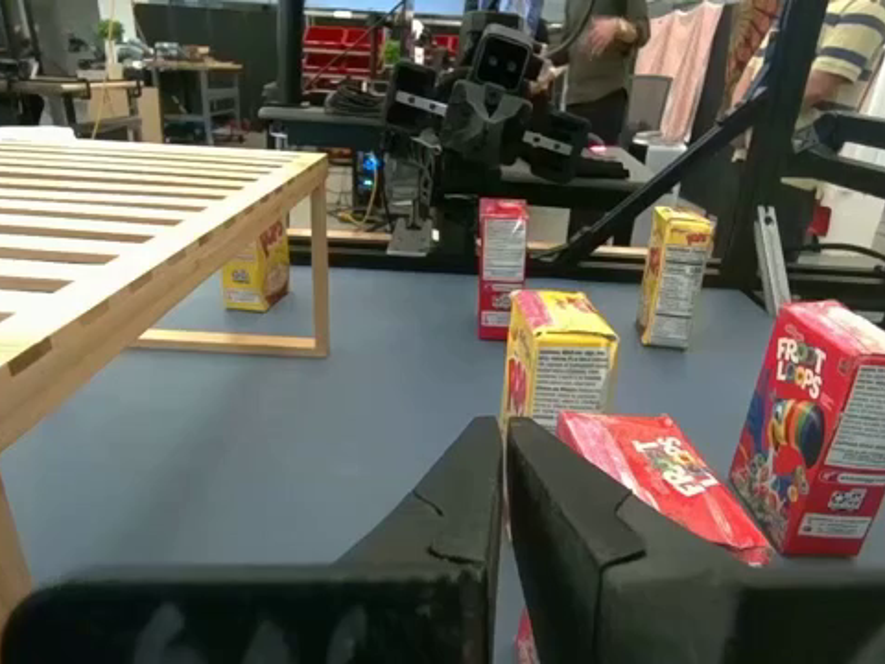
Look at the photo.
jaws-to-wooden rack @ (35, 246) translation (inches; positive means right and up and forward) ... [-6, +1, +4]
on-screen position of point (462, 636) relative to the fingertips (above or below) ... below
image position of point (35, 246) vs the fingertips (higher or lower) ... higher
